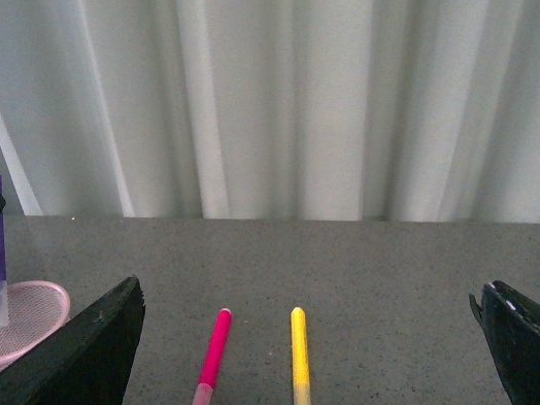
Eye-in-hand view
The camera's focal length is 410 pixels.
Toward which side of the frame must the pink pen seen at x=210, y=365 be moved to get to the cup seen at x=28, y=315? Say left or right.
Left
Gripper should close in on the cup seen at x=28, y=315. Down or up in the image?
Down
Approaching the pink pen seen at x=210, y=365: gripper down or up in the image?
Down
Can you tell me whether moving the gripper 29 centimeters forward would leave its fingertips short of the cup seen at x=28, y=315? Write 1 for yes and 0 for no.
0
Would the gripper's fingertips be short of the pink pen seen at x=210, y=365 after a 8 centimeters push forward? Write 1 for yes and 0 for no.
1
